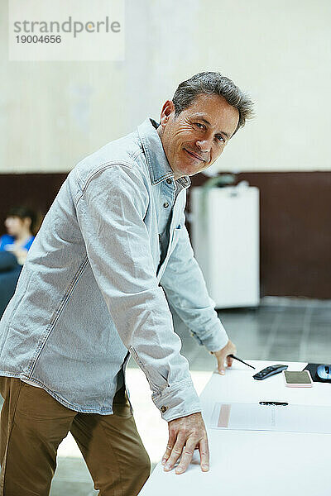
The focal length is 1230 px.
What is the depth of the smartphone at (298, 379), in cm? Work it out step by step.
Edge pixels: (284, 378), (311, 378)
Real size across the line of sight ≈ 7.0 cm
Size in the image = 311 - 284 = 27 px
Depth = focal length × real size / size in the image = 1230 × 7.0 / 27 = 318.9 cm
